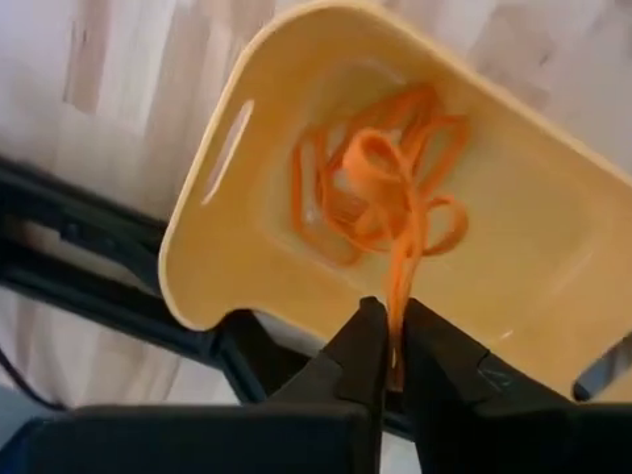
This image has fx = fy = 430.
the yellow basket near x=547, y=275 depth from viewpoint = 0.234 m.
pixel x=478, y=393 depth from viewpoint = 0.059 m.
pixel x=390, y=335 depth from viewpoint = 0.087 m.
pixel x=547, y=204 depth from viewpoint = 0.218 m.
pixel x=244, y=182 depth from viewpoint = 0.221 m.
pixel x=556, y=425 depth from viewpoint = 0.034 m.
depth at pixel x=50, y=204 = 0.238 m.
